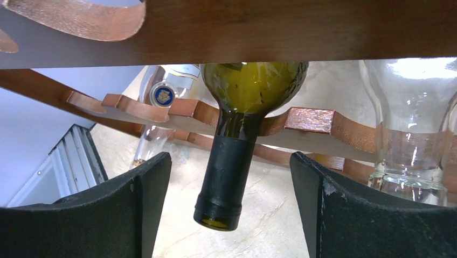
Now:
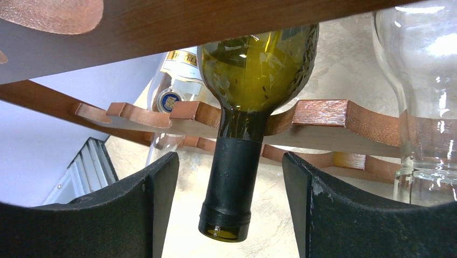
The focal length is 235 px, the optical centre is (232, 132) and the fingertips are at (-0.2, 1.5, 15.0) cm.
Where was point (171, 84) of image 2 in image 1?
[164, 77]
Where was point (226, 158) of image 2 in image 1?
[223, 155]
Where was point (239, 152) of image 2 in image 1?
[235, 150]
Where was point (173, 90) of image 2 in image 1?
[166, 83]
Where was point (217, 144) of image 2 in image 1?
[214, 142]
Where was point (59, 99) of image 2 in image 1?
[51, 86]
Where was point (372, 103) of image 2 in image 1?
[353, 109]
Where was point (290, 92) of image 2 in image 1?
[283, 98]
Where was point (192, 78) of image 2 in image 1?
[185, 73]
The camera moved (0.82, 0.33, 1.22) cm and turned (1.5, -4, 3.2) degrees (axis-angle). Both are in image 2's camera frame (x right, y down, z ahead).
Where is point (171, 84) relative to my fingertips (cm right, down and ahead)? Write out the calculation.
Same point in image 1: (164, 77)
Lens distortion: small
Without the rotation = (164, 77) rotated by (-1.5, 4, -3.2) degrees = (179, 88)
Disparity in x = 179 - 171 = 8 px, too small to triangulate
Estimated depth ≈ 30.5 cm
Right of the camera ≈ -8.1 cm
Down from the camera ≈ -6.4 cm
Offset = (right, down, depth) - fingertips = (-8.1, -6.4, 30.5) - (-0.2, 1.5, 15.0) = (-7.9, -7.9, 15.5) cm
Is that point where the fingertips would close? no
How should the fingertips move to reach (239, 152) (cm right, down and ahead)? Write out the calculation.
Same point in image 1: (235, 150)
Lens distortion: small, but the shift is too small to rely on once the turn is undone
Estimated depth ≈ 13.1 cm
Right of the camera = (x - centre x) * depth / focal length = (239 - 232) * 13.1 / 235 = 0.4 cm
Down from the camera = (y - centre y) * depth / focal length = (152 - 132) * 13.1 / 235 = 1.1 cm
Offset = (right, down, depth) - fingertips = (0.4, 1.1, 13.1) - (-0.2, 1.5, 15.0) = (0.6, -0.4, -1.9) cm
Is that point where the fingertips would close? maybe
